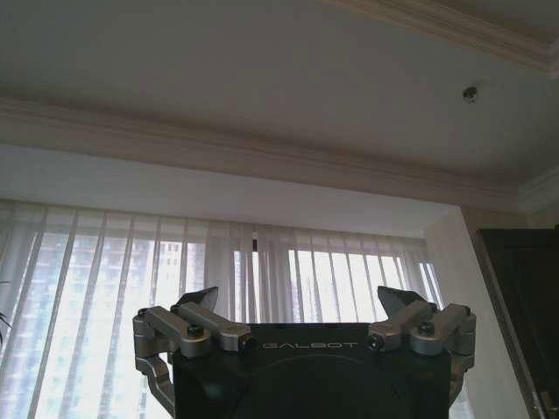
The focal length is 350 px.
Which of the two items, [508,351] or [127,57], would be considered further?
[508,351]

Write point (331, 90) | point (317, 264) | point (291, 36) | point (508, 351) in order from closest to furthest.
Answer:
point (291, 36) → point (331, 90) → point (508, 351) → point (317, 264)

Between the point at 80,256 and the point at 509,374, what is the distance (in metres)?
2.828

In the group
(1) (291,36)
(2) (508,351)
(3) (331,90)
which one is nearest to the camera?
(1) (291,36)

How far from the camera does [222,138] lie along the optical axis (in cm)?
203.8

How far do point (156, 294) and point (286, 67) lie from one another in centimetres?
170.9

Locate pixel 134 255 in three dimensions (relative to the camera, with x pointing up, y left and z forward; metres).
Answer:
(-0.325, 1.027, 2.450)

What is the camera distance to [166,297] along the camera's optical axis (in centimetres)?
238.9

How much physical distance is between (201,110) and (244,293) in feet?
4.569

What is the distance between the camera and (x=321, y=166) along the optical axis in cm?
224.4

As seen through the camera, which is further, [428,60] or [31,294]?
[31,294]

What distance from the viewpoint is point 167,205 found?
2362 millimetres

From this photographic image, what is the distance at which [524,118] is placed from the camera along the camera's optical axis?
2044 mm

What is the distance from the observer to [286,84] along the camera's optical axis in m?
1.731

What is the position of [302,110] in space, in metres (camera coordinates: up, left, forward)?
(0.543, -0.128, 1.909)

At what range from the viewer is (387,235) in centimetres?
333.2

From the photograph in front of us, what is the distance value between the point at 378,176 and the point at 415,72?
0.819m

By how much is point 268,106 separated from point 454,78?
954 millimetres

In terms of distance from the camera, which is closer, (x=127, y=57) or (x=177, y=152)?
(x=127, y=57)

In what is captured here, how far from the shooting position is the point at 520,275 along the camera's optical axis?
2.210 meters

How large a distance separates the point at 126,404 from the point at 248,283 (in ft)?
3.574

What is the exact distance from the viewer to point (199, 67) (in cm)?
160.9

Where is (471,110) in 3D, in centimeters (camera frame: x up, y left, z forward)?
(56.6, -109.3, 195.9)
